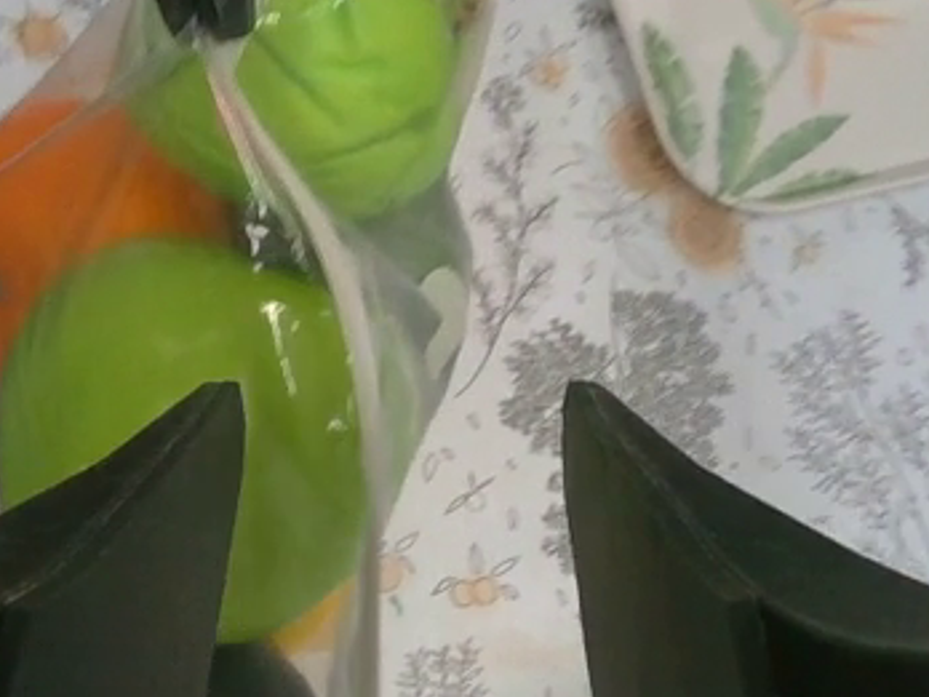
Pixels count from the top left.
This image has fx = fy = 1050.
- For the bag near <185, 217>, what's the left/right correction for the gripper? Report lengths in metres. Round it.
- It's 0.04 metres left.
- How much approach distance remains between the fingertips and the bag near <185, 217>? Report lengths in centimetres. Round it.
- Around 5 centimetres to go.
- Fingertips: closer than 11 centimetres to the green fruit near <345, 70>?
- yes
